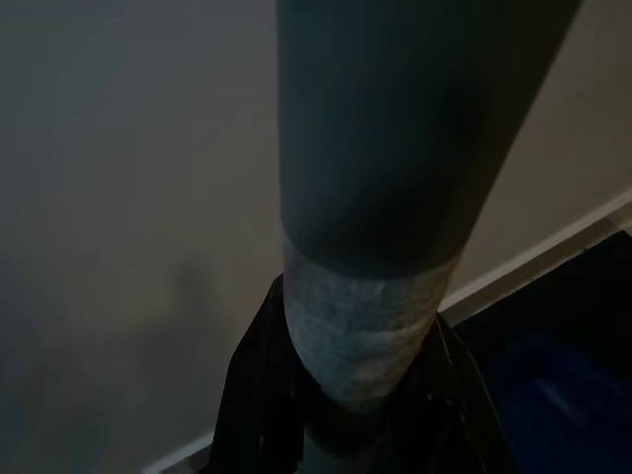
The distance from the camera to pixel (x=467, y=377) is 6.5 cm.
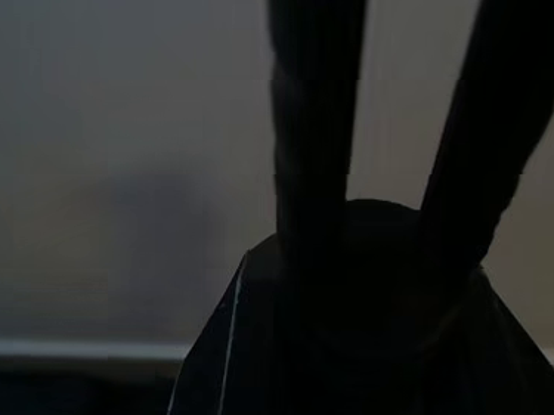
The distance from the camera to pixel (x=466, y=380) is 7.1 cm.
